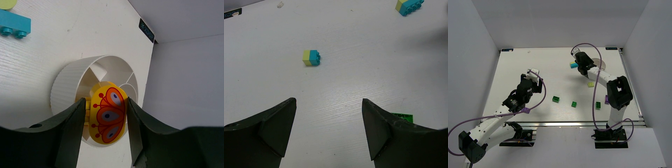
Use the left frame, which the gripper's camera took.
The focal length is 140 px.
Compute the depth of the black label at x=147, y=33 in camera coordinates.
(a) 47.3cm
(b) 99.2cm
(a) 47.3cm
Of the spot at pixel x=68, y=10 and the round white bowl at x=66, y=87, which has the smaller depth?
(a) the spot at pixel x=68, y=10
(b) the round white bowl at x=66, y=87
(b) the round white bowl at x=66, y=87
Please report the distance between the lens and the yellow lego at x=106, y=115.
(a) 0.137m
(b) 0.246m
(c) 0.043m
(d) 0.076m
(a) 0.137m
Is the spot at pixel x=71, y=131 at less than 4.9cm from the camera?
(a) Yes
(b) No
(b) No
